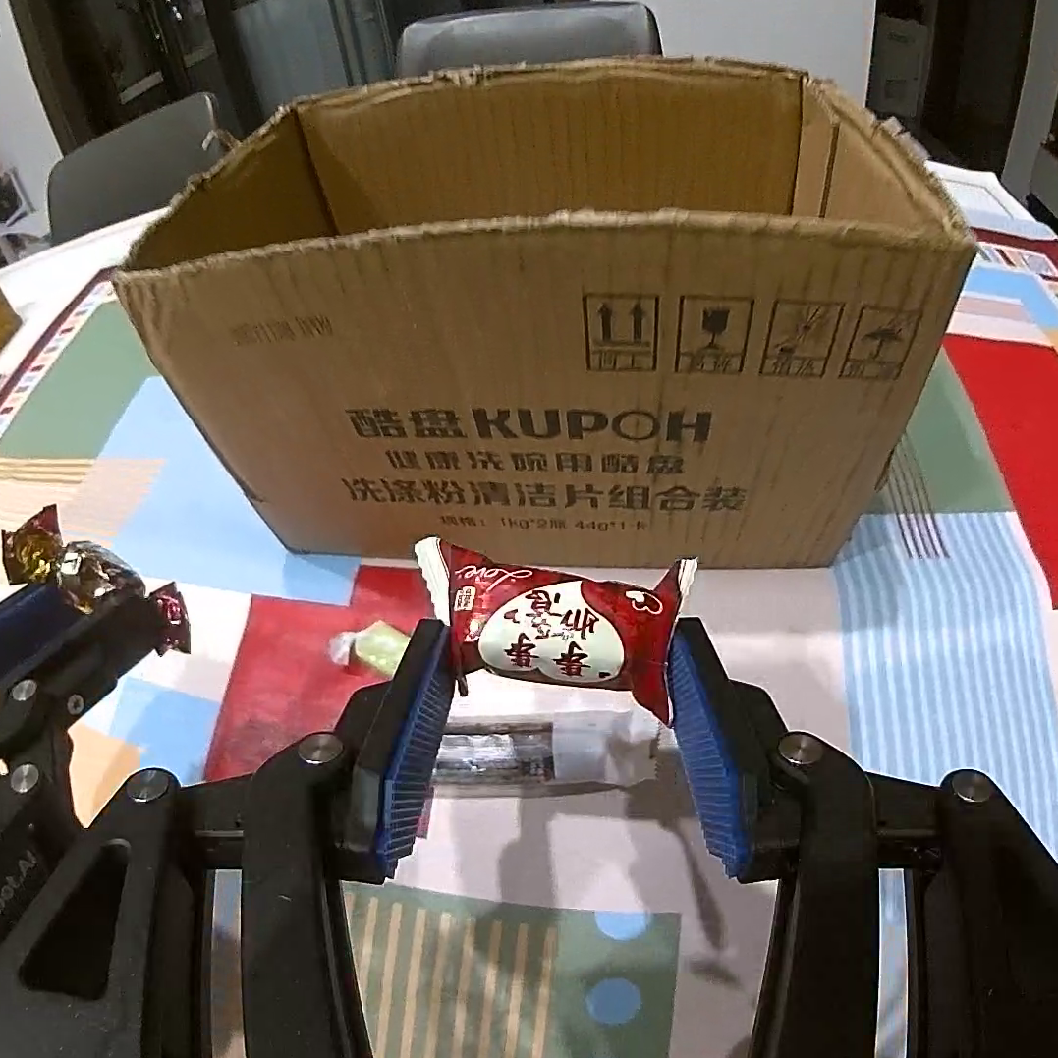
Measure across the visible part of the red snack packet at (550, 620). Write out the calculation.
Actual size ≈ 4.8 cm
Edges: (431, 601), (669, 639)
Apparent size = sqrt((669 - 431)^2 + (639 - 601)^2) = 241 px
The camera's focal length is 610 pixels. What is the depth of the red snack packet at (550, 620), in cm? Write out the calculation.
Depth = focal length * actual size / apparent size = 610 * 4.8 / 241 = 12.1 cm
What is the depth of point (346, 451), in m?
0.182
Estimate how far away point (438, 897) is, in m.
0.159
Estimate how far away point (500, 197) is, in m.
0.255
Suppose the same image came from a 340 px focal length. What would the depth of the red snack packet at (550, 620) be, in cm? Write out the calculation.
Depth = focal length * actual size / apparent size = 340 * 4.8 / 241 = 6.8 cm
